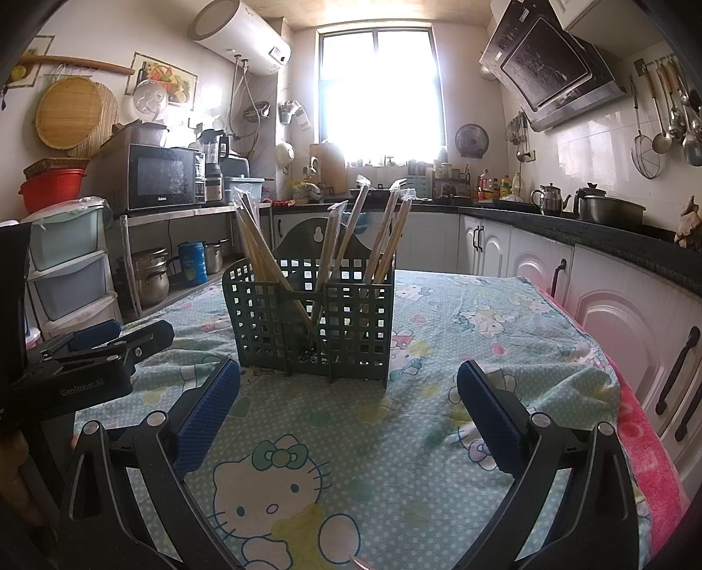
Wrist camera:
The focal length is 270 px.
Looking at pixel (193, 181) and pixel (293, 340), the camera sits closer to pixel (293, 340).
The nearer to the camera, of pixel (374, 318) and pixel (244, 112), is pixel (374, 318).
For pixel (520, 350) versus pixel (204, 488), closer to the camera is pixel (204, 488).
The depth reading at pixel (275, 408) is 22.8 cm.
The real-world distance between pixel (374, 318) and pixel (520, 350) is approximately 21.6 cm.
